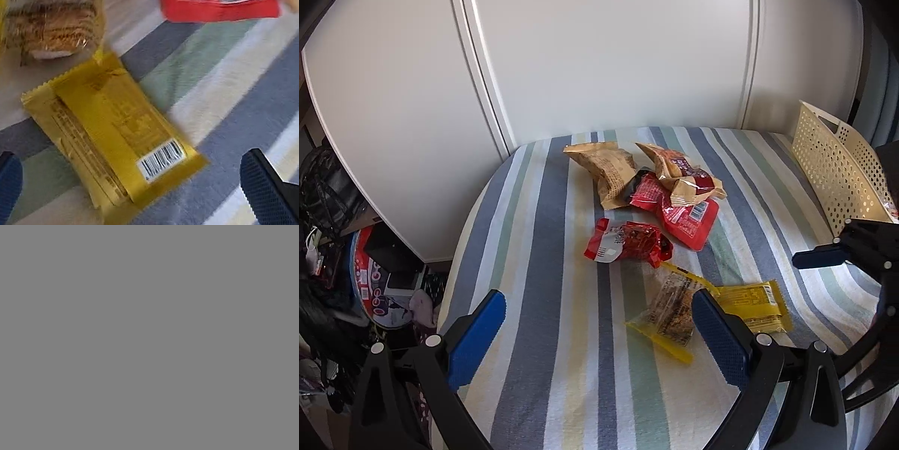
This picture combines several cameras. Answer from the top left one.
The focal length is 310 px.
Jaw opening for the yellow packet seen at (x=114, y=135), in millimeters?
53 mm
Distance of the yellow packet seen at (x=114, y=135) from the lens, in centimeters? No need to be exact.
15 cm
